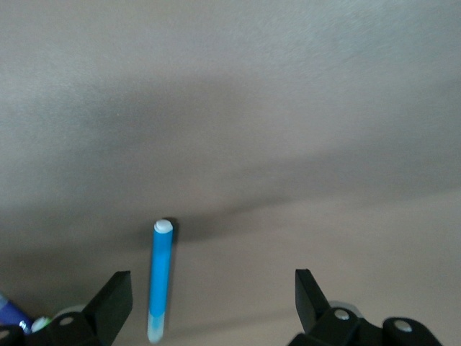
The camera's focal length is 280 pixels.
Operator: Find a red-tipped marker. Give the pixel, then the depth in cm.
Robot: No red-tipped marker in view
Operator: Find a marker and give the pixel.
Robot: (160, 277)
